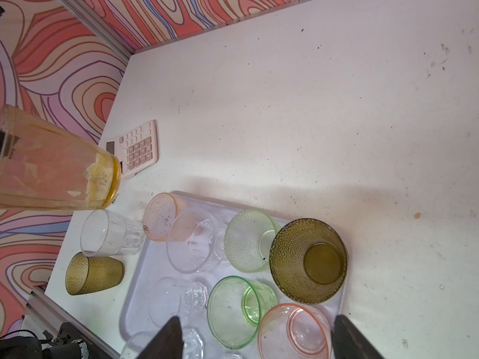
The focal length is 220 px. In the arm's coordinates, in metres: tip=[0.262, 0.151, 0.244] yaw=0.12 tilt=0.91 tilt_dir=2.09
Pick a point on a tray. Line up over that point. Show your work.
Tray: pixel (154, 266)
Spot straight below the gripper: (315, 305)
Offset right in the picture ≈ -0.326 m
Offset up in the picture ≈ 0.051 m
Picture right, in the arm's axes = (cos(yaw), sin(yaw)) = (cos(0.12), sin(0.12)) = (0.993, 0.120)
Picture up, in the arm's axes = (-sin(yaw), cos(yaw)) = (-0.120, 0.993)
Move = offset right × picture right + offset up × picture up = -0.326 × (0.993, 0.120) + 0.051 × (-0.120, 0.993) = (-0.330, 0.012) m
Goal = tip + move = (0.262, 0.151) + (-0.330, 0.012) = (-0.068, 0.163) m
Length of the move = √((-0.330)² + 0.012²) = 0.330 m
Already lined up (within 0.02 m)? 0.330 ≥ 0.02, so no
